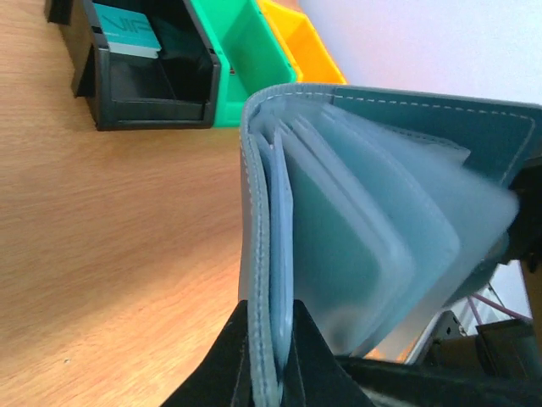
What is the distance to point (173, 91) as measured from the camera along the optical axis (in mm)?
383

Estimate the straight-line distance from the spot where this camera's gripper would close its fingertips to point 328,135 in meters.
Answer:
0.056

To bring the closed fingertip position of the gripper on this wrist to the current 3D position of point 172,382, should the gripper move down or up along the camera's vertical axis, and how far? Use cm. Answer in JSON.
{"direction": "down", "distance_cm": 10.4}

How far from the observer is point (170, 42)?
1.226ft

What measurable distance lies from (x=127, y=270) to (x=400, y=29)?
66.7 cm

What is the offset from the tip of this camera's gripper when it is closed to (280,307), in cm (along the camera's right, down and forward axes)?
(0.2, -1.2, -2.6)

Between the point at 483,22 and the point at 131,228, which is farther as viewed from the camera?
the point at 483,22

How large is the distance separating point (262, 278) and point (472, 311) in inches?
25.09

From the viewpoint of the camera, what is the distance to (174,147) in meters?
0.353

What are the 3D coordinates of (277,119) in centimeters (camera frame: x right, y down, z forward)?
(0.3, -2.3, 9.6)

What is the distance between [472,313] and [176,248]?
0.532 meters

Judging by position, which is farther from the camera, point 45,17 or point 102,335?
point 45,17

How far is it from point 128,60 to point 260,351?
1.269 ft

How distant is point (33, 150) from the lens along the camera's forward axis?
0.868 feet

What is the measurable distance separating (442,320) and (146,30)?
0.567 meters

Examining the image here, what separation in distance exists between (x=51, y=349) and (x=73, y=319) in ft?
0.071

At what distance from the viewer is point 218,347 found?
0.066m

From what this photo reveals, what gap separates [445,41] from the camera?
60.6cm

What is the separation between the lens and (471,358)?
402mm

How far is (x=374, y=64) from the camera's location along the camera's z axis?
0.696 m

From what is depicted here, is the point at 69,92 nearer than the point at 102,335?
No

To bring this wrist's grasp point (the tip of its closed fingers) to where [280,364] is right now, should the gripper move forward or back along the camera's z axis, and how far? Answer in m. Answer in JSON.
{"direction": "back", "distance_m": 0.030}

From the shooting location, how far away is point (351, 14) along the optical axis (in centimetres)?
70.9

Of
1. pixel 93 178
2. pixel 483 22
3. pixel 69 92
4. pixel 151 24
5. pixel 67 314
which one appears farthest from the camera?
pixel 483 22

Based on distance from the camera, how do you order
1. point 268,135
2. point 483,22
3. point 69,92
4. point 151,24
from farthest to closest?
point 483,22, point 151,24, point 69,92, point 268,135

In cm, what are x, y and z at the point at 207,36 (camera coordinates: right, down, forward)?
(-6.4, -17.0, 34.2)

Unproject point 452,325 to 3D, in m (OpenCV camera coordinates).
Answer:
(0.282, 0.190, 0.503)
